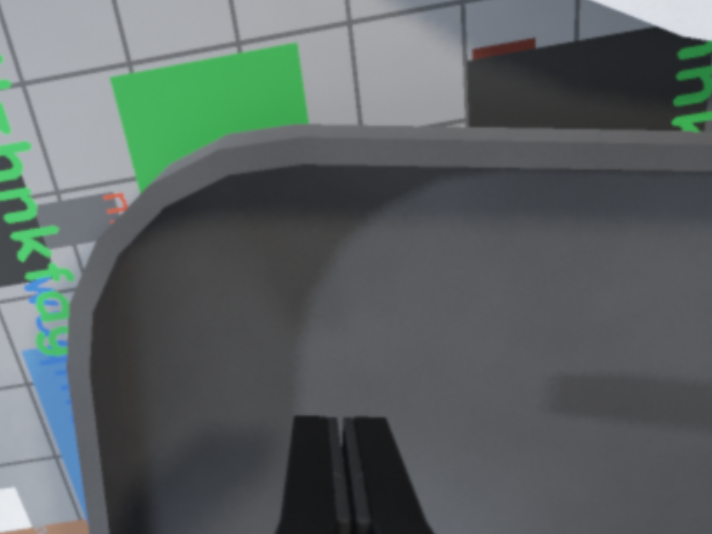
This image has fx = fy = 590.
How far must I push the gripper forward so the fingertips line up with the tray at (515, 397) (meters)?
about 0.036 m
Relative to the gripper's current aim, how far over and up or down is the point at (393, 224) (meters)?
right by 0.013 m, up by 0.037 m
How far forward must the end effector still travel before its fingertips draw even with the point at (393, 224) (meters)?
about 0.033 m
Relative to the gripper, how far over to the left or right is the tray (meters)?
right by 0.049 m
